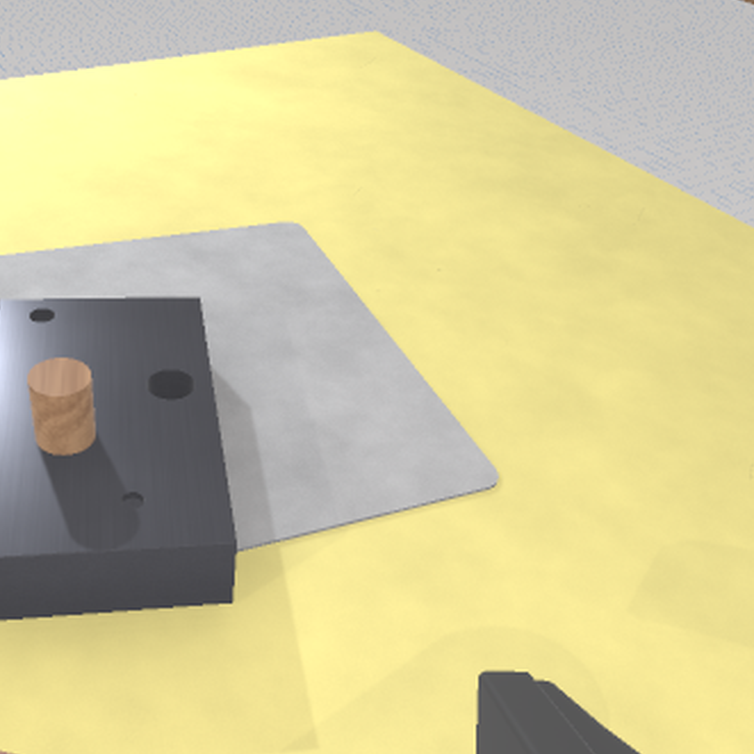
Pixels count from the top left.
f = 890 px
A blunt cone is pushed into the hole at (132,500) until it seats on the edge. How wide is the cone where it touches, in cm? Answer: 1
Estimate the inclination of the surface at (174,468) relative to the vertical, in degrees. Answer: 90
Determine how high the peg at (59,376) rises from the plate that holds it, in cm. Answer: 3
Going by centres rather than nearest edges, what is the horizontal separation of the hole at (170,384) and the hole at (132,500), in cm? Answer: 7
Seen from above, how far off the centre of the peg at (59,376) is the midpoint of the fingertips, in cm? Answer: 22
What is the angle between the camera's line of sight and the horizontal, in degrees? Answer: 37
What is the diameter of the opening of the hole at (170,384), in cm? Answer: 2
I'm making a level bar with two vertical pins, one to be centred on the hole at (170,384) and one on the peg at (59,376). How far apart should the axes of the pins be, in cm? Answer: 6
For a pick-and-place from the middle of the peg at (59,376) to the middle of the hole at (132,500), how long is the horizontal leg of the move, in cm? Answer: 5
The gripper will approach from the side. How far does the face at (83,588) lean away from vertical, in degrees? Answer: 0
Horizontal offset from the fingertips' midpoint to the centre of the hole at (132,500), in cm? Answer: 18
